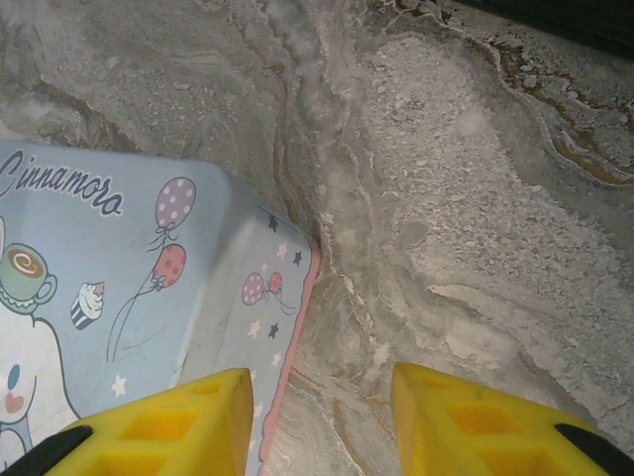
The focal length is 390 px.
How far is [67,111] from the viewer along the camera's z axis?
0.29 m

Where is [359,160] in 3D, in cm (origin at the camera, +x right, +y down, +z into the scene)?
(1.9, -3.7, 18.4)

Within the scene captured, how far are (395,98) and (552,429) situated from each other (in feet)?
0.52

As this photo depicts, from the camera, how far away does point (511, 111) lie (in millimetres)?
162

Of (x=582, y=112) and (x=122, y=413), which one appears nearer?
(x=122, y=413)

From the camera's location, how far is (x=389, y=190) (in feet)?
0.57

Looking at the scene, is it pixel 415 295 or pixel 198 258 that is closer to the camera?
pixel 198 258

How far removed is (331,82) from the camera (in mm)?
202

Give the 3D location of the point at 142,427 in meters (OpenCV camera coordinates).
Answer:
(-0.032, 0.034, 0.070)

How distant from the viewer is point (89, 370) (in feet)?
0.36

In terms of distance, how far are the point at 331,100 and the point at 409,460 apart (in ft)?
0.55

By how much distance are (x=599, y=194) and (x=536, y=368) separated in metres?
0.07

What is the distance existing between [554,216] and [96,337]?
16.3 centimetres

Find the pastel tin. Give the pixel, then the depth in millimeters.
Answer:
[139, 248], 115 millimeters

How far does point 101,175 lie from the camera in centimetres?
13.2

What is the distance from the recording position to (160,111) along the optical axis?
0.816ft

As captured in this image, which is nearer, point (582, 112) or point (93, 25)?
point (582, 112)

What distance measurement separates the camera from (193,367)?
0.343 ft
